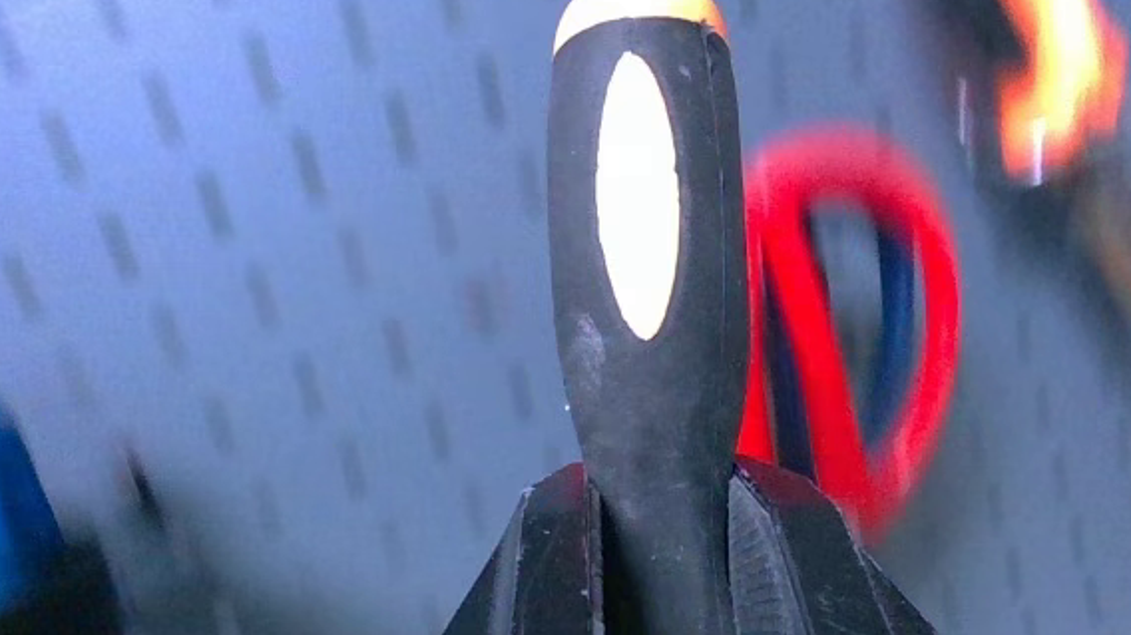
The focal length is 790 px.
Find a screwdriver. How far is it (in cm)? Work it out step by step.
Location: (642, 118)
Edge pixels: (578, 434), (737, 427)
Span in pixels = √((737 - 578)² + (434 - 427)²) = 159 px
Physical span ≈ 1.9 cm
Depth = focal length × physical span / span in pixels = 790 × 1.9 / 159 = 9.4 cm
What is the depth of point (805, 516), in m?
0.080
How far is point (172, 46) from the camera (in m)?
0.192
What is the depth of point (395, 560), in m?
0.225
